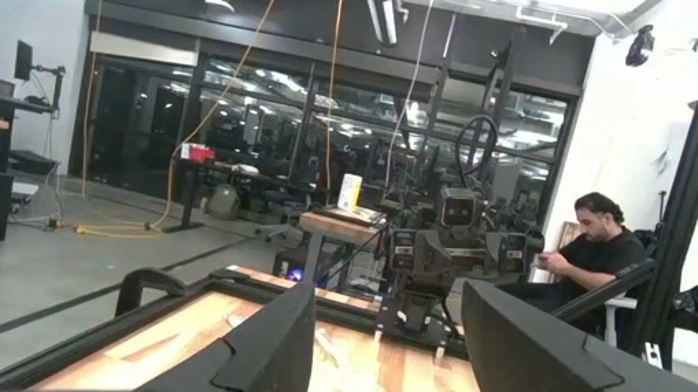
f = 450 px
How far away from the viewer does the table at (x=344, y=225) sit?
2.12 m.
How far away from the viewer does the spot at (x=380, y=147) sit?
5.18 m.
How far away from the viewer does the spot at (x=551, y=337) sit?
0.07 m.
